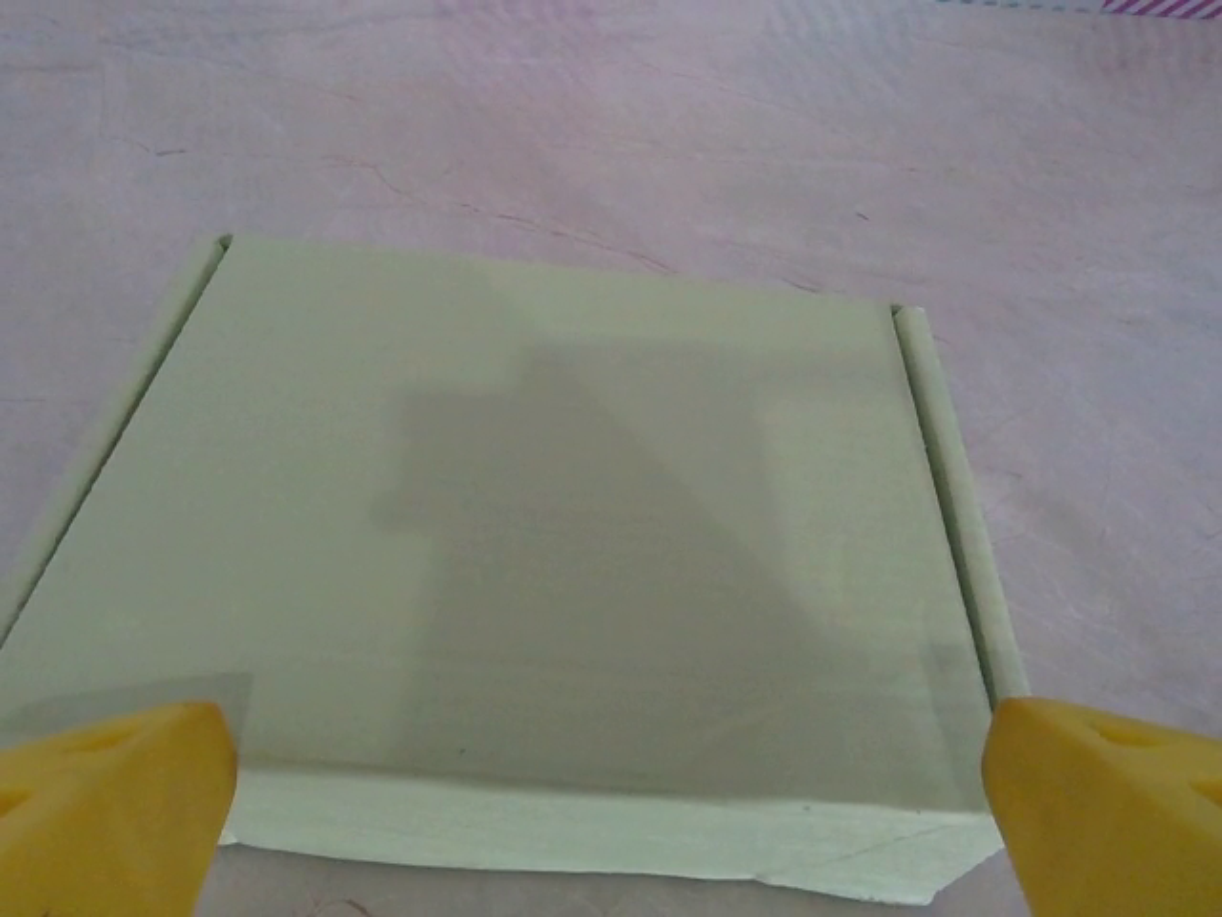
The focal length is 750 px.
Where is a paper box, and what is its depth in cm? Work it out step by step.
Position in the image: (516, 553)
Edge pixels: (72, 524), (964, 615)
Span in the image = sqrt((964 - 72)^2 + (615 - 524)^2) = 897 px
True span: about 13.8 cm
Depth = focal length * true span / span in the image = 750 * 13.8 / 897 = 11.5 cm
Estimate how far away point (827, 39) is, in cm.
32.8
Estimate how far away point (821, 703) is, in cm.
10.6
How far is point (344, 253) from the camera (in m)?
0.154
